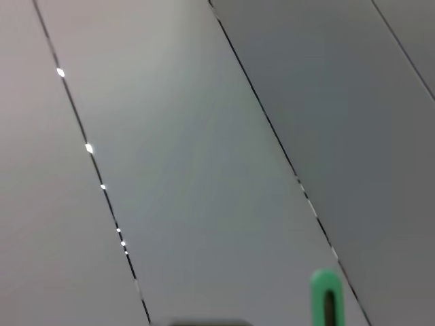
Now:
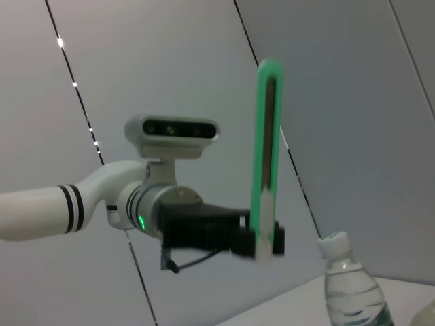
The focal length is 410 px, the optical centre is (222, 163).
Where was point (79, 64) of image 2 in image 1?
[106, 165]
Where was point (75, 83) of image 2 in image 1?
[102, 184]
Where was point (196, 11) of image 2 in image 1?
[218, 104]
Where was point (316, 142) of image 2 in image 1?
[357, 225]
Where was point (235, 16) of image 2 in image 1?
[256, 106]
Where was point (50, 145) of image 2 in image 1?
[76, 249]
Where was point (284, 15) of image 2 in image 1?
[306, 99]
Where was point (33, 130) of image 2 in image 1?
[59, 234]
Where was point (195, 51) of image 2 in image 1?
[219, 142]
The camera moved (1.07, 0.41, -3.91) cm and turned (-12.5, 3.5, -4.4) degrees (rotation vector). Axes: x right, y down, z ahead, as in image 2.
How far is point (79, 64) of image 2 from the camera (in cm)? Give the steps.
Same point in image 1: (106, 165)
Lens distortion: small
Corrected for the turn = (106, 165) rotated by (12.5, -3.5, 4.4) degrees = (79, 63)
Disparity in y = 63 − 64 = -1 px, too small to triangulate
Depth by eye ≈ 85.2 cm
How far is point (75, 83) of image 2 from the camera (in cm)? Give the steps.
Same point in image 1: (102, 184)
Lens distortion: small
Corrected for the turn = (102, 184) rotated by (12.5, -3.5, 4.4) degrees = (74, 83)
Disparity in x = 74 − 75 = -1 px, too small to triangulate
Depth by eye ≈ 84.4 cm
